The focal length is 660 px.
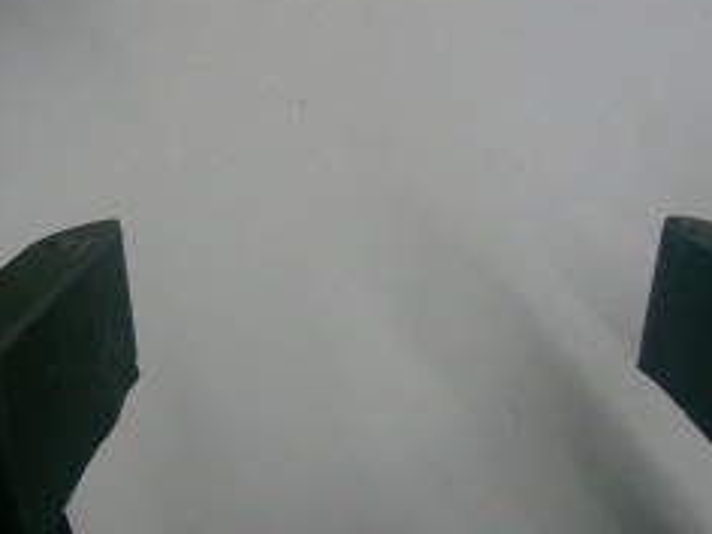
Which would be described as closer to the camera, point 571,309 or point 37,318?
point 37,318

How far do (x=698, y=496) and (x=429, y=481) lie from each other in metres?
0.051

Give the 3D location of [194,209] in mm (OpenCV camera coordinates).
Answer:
(-48, -17, 192)

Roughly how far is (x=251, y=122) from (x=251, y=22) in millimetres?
43

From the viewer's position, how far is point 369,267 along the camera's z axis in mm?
166

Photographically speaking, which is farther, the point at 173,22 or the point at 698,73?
the point at 173,22

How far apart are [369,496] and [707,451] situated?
6.8 cm

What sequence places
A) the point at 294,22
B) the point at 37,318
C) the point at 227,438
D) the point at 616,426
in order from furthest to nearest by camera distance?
the point at 294,22, the point at 227,438, the point at 616,426, the point at 37,318

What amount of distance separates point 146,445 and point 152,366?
2.1 centimetres

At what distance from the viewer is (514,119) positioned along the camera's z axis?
17.2 centimetres

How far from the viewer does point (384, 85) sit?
190 mm

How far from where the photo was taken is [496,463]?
137 mm

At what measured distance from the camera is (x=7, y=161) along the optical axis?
22.9cm

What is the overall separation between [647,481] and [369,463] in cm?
5.6

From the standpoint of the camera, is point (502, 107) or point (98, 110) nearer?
point (502, 107)

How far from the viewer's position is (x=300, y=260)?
17.3 centimetres

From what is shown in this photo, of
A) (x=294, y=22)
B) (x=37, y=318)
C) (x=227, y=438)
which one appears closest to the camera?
(x=37, y=318)

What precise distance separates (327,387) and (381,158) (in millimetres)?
64

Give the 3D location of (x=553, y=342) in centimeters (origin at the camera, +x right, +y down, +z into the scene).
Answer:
(4.3, 1.6, 14.4)

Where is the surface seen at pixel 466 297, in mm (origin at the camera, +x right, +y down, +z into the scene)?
(26, 7, 155)

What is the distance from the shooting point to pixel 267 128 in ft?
0.645

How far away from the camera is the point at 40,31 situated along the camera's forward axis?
0.256 meters

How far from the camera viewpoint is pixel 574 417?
0.136 metres
